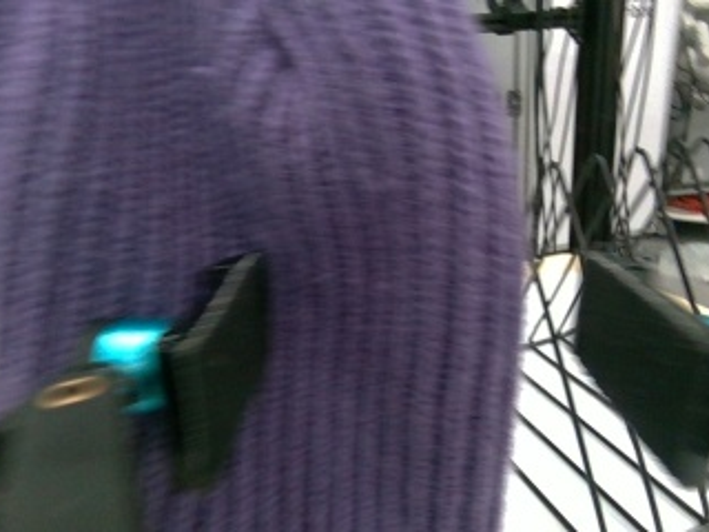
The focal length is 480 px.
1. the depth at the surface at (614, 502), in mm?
259 millimeters.
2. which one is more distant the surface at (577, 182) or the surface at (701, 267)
The surface at (701, 267).
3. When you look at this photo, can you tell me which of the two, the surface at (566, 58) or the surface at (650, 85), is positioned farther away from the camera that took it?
The surface at (650, 85).
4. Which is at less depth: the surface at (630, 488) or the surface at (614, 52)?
The surface at (630, 488).
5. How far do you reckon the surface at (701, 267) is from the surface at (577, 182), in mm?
1215 millimeters.
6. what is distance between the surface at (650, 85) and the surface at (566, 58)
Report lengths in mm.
1053 millimeters.
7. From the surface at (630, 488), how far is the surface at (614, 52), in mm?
1114 millimeters.
